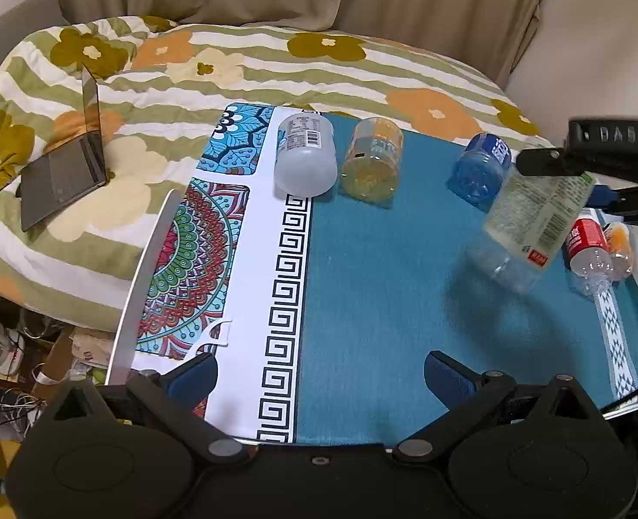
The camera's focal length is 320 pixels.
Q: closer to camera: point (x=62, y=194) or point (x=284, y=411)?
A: Point (x=284, y=411).
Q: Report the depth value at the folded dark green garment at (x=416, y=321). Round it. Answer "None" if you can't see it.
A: None
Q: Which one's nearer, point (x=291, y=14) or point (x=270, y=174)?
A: Point (x=270, y=174).
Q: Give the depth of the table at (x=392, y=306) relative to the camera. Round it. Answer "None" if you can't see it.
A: Approx. 27 cm.
